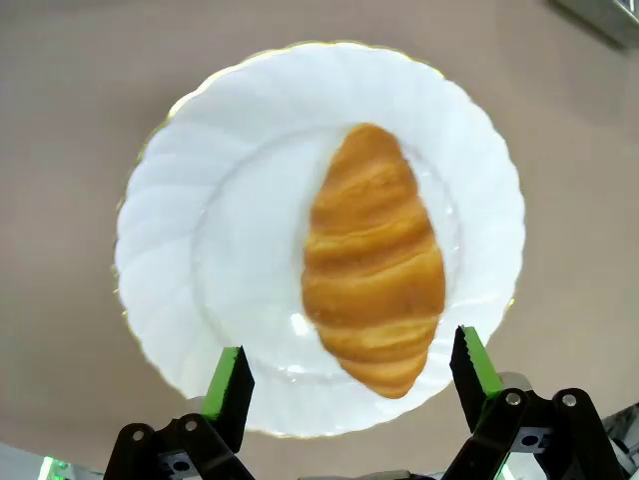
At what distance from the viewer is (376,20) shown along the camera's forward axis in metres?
0.152

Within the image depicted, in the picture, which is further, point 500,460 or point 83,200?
point 83,200

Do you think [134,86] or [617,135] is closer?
[134,86]

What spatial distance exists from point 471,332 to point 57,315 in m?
0.223

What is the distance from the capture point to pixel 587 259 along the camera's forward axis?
227 mm

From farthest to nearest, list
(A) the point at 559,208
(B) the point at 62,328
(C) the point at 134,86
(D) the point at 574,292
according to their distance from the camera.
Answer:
(D) the point at 574,292
(A) the point at 559,208
(B) the point at 62,328
(C) the point at 134,86

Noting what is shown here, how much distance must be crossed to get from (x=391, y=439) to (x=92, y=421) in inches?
9.12

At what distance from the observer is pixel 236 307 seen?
0.184 m

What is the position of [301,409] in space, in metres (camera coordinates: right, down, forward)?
(-0.012, 0.102, 0.211)

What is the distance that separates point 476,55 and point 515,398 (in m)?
0.167

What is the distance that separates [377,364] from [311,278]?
54mm

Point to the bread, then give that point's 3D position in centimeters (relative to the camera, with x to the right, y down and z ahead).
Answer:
[374,260], at (2.3, 0.6, 14.8)

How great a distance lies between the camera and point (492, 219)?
185 millimetres

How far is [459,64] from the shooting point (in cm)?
16.5

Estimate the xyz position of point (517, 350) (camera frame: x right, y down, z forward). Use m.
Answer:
(0.153, 0.081, 0.244)

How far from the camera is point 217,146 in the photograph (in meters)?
0.152

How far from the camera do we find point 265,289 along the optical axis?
0.183 meters

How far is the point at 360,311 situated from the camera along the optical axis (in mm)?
150

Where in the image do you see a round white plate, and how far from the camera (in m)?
(201,251), 0.169 m
